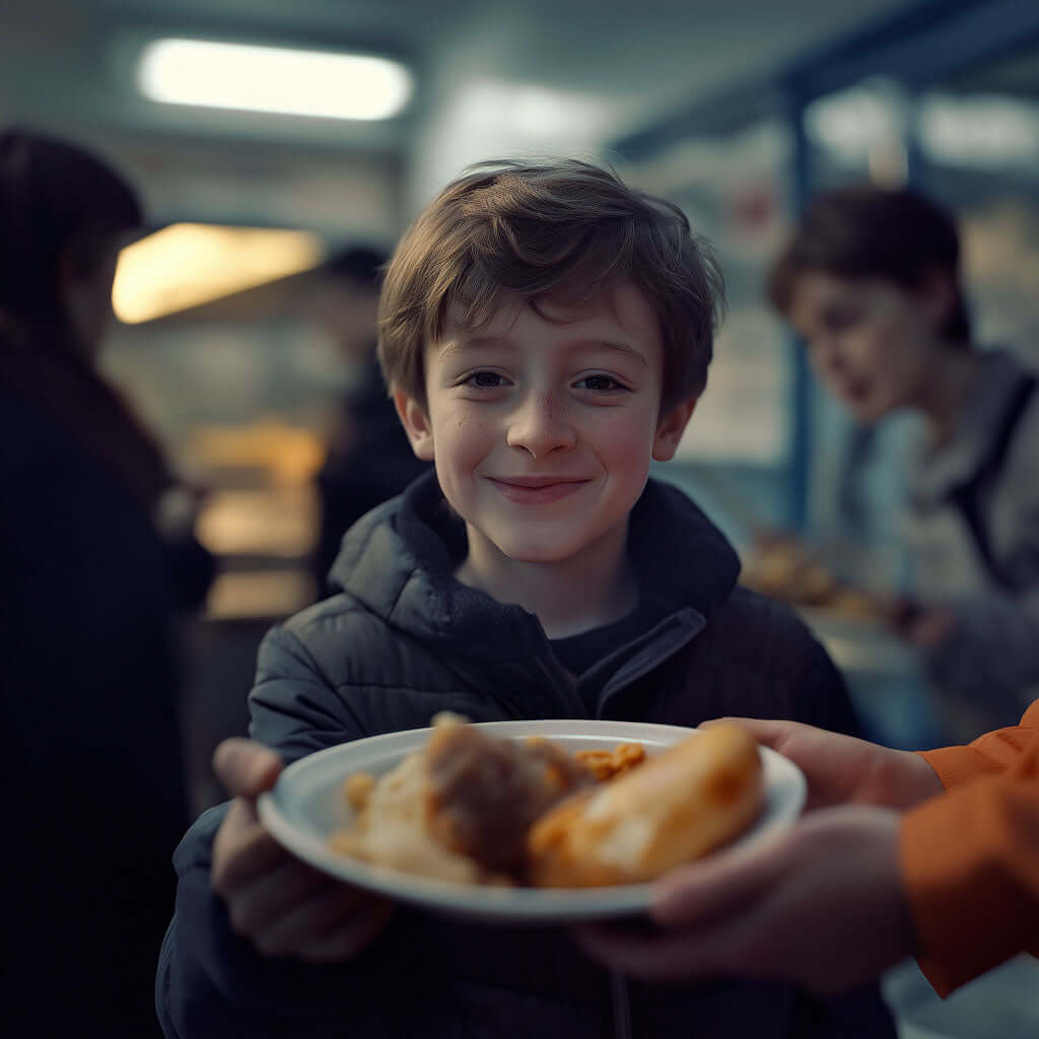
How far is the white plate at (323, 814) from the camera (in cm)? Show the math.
Opposite edges: (260, 818), (798, 818)
Real size ≈ 23.6 cm
Apparent size = 798 - 260 = 538 px
Focal length ≈ 960 px
Depth = focal length × real size / apparent size = 960 × 23.6 / 538 = 42.1 cm
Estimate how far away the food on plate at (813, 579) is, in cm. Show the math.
Opposite edges: (745, 554), (891, 612)
Real size ≈ 26.6 cm
Apparent size = √((891 - 745)² + (612 - 554)²) = 157 px
Depth = focal length × real size / apparent size = 960 × 26.6 / 157 = 162.6 cm
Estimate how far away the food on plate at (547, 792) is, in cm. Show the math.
Opposite edges: (345, 797), (763, 808)
Real size ≈ 18.1 cm
Apparent size = √((763 - 345)² + (808 - 797)²) = 418 px
Depth = focal length × real size / apparent size = 960 × 18.1 / 418 = 41.6 cm
